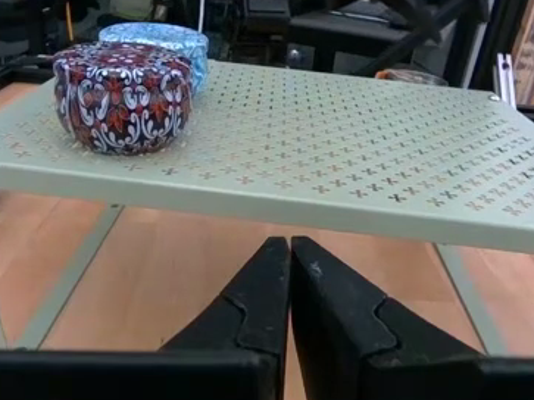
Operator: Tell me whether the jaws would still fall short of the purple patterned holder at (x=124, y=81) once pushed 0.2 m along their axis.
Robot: Nope.
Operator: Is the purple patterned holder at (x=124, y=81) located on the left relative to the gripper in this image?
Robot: Yep.
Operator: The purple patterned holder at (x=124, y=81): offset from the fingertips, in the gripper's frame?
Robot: Left by 0.055 m / up by 0.026 m / forward by 0.086 m.
